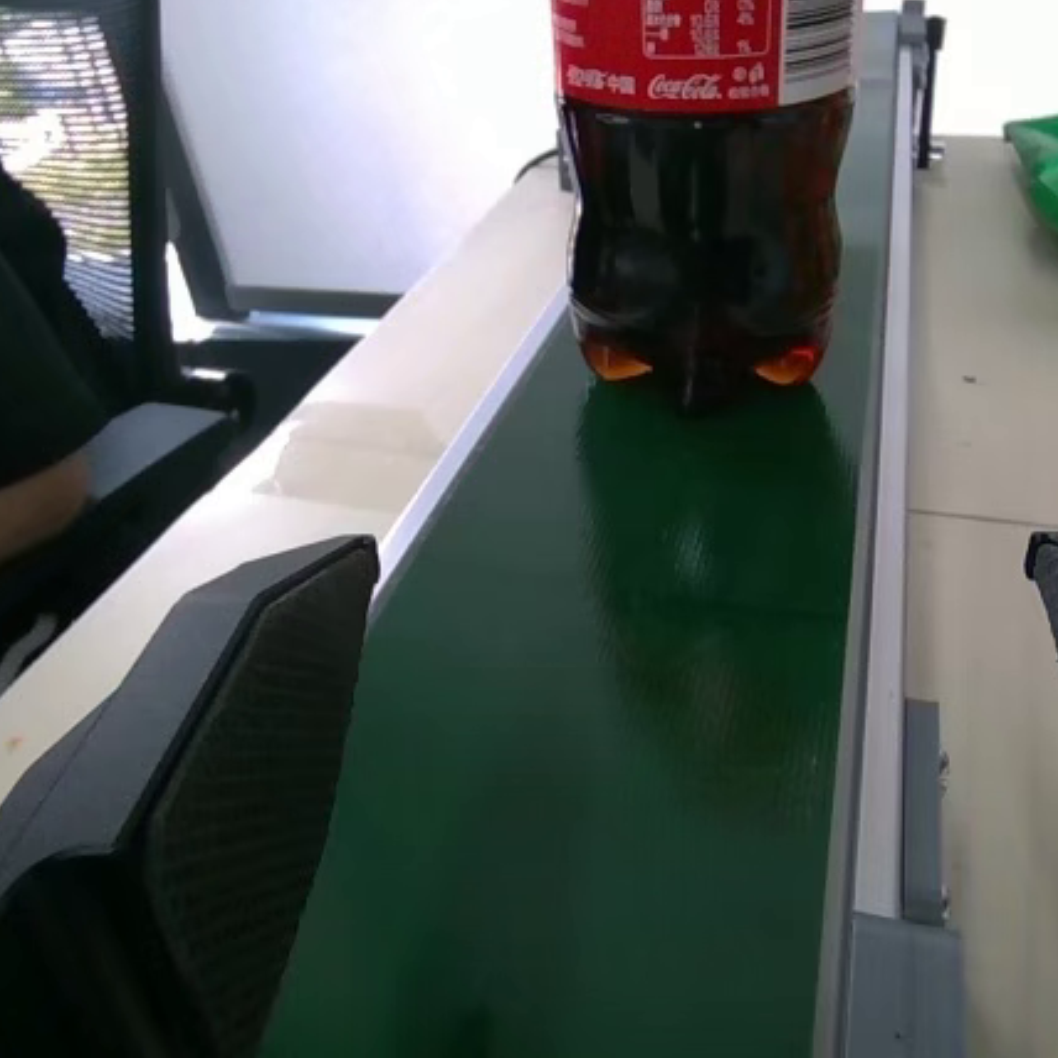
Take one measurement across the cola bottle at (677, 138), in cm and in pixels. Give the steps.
Real size ≈ 5.6 cm
Opposite edges: (564, 138), (846, 138)
Size in pixels = 846 − 564 = 282 px
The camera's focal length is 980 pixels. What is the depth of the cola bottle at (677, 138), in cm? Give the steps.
Distance = focal length × real size / size in pixels = 980 × 5.6 / 282 = 19.5 cm
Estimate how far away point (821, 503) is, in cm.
18.2
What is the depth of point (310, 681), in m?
0.082
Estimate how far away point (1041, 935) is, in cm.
18.3
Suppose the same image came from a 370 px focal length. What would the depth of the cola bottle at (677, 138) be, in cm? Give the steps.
Distance = focal length × real size / size in pixels = 370 × 5.6 / 282 = 7.3 cm
